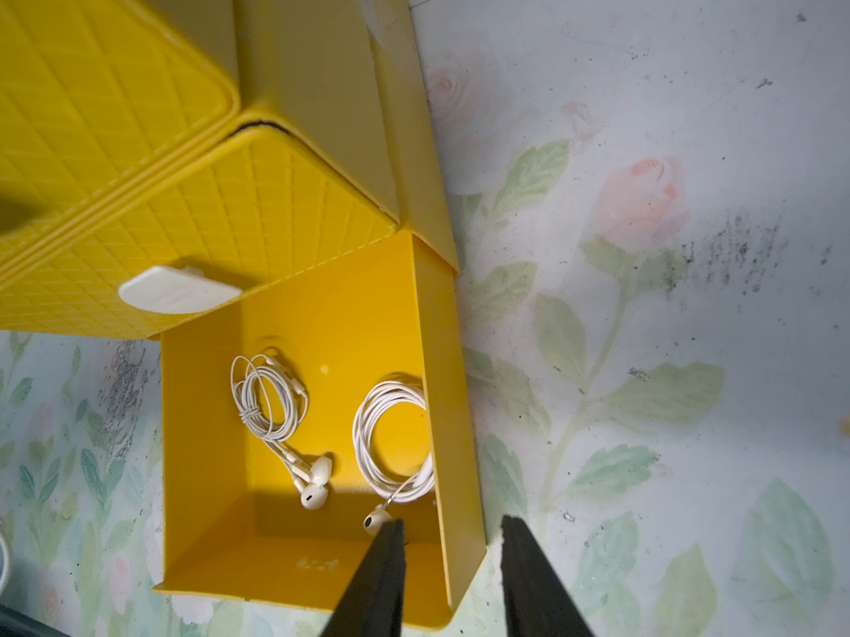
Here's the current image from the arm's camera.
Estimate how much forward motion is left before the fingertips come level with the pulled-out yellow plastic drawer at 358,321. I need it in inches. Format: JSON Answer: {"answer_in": 6.3}
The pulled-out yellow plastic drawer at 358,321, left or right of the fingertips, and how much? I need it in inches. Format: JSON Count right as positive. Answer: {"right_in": -2.4}
